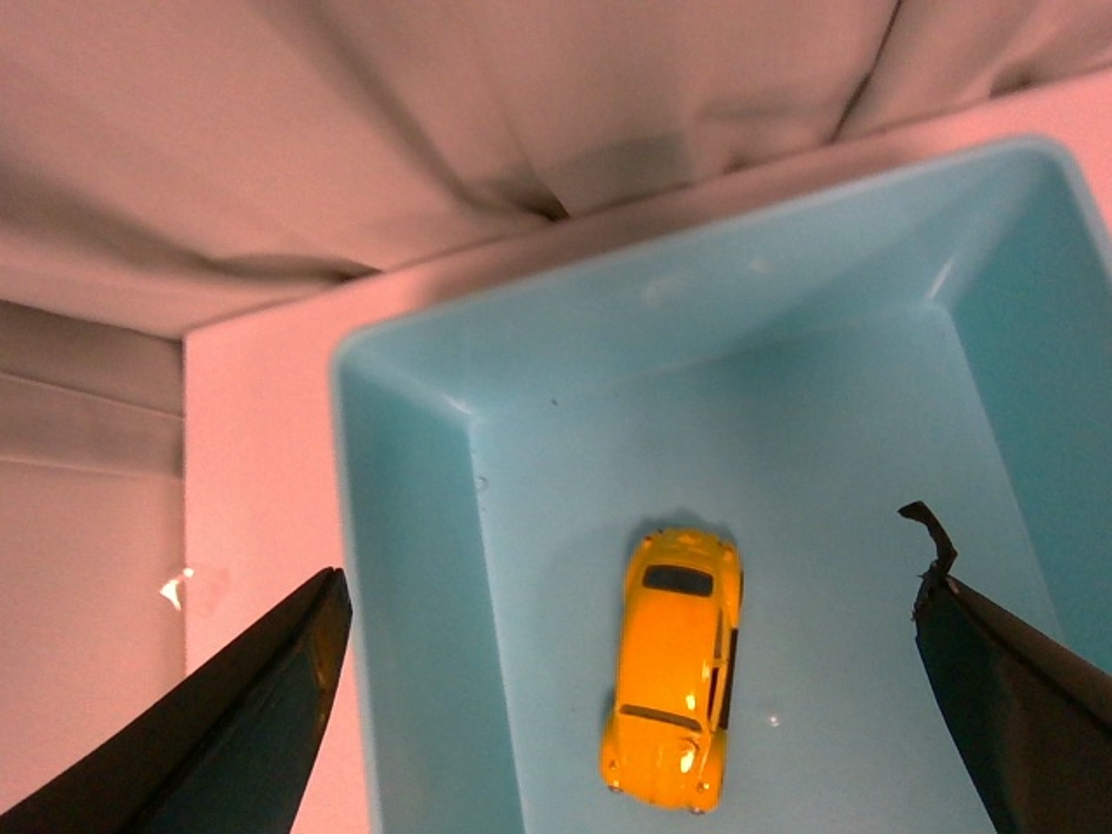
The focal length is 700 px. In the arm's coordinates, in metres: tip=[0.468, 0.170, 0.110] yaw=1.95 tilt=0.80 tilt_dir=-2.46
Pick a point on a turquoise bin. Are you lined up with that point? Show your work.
Turquoise bin: at (770, 377)
Going straight down, the gripper lands at: (697, 585)
Error right in the image ≈ 0.030 m
Error up in the image ≈ 0.086 m
Image right, in the arm's axes = (cos(yaw), sin(yaw)) = (cos(1.95), sin(1.95)) = (-0.370, 0.929)
Image up, in the arm's axes = (-sin(yaw), cos(yaw)) = (-0.929, -0.370)
Move = error right × image right + error up × image up = 0.030 × (-0.370, 0.929) + 0.086 × (-0.929, -0.370) = (-0.091, -0.004) m
New position = tip + move = (0.468, 0.170) + (-0.091, -0.004) = (0.377, 0.166) m
Distance to move = √((-0.091)² + (-0.004)²) = 0.091 m
Lined up (within 0.02 m)? 0.091 ≥ 0.02, so no
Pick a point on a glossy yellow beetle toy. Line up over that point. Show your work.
Glossy yellow beetle toy: at (662, 756)
Going straight down, the gripper lands at: (697, 585)
Error right in the image ≈ -0.013 m
Error up in the image ≈ -0.058 m
Image right, in the arm's axes = (cos(yaw), sin(yaw)) = (cos(1.95), sin(1.95)) = (-0.370, 0.929)
Image up, in the arm's axes = (-sin(yaw), cos(yaw)) = (-0.929, -0.370)
Move = error right × image right + error up × image up = -0.013 × (-0.370, 0.929) + (-0.058) × (-0.929, -0.370) = (0.059, 0.009) m
New position = tip + move = (0.468, 0.170) + (0.059, 0.009) = (0.527, 0.179) m
Distance to move = √(0.059² + 0.009²) = 0.060 m
Lined up before the move (within 0.02 m)? 0.060 ≥ 0.02, so no
